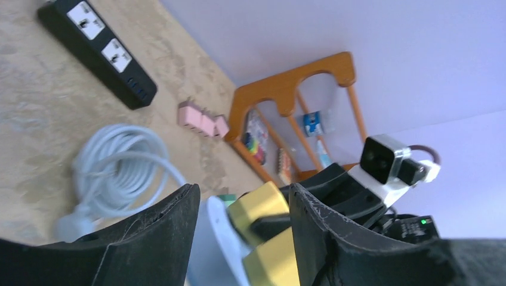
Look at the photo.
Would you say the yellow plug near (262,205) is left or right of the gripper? right
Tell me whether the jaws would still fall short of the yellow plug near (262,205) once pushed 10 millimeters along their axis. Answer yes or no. yes
